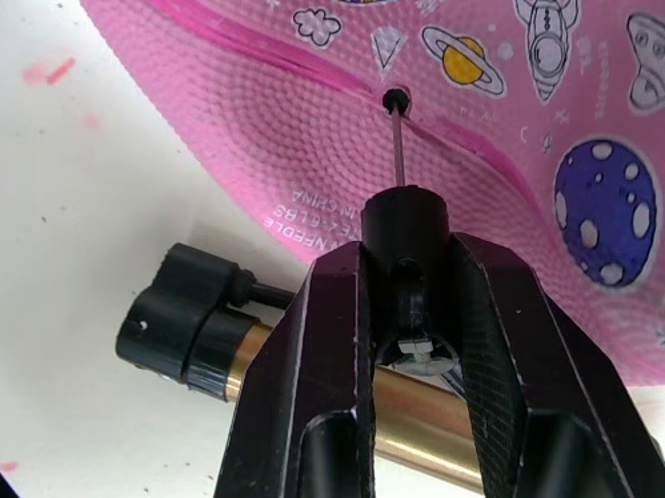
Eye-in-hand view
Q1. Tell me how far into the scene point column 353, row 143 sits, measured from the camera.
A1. 11.6cm.

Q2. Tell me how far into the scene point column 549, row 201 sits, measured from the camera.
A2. 10.2cm.

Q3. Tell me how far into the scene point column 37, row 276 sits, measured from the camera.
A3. 21.3cm.

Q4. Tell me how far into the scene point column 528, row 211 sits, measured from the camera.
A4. 10.8cm.

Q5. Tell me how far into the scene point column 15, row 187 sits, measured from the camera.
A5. 20.9cm.

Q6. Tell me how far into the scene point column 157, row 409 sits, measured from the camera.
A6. 21.2cm.

